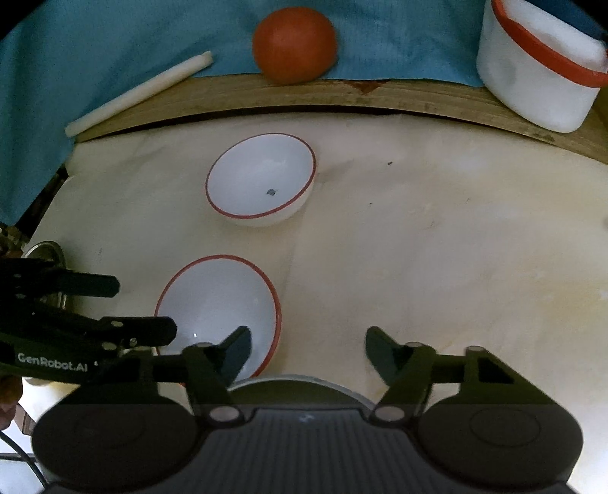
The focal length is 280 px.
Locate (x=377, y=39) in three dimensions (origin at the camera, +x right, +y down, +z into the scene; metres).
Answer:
(0.059, -0.201, 0.184)

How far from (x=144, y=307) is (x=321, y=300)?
145mm

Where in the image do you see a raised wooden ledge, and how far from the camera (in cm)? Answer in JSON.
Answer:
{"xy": [342, 95], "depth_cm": 18.4}

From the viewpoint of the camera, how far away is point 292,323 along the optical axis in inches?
7.12

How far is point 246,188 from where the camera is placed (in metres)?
0.23

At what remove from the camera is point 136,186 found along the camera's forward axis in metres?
0.27

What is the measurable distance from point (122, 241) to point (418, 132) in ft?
0.98

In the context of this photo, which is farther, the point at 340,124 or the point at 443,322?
the point at 340,124

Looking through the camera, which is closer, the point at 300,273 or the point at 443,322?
the point at 443,322

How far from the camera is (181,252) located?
0.22 meters

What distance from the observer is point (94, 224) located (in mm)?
255

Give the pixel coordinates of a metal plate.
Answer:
[300,382]

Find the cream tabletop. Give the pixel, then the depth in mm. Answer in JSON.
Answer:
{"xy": [437, 236], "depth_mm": 191}

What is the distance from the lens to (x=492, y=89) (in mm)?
154

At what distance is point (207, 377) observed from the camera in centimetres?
7.4

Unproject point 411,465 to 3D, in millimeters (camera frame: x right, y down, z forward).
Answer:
(17, 34, 37)

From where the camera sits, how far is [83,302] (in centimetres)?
21.3

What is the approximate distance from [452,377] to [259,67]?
24.0cm

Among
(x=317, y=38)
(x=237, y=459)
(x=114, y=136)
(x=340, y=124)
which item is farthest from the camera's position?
(x=114, y=136)

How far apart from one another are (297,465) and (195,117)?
33.7 centimetres
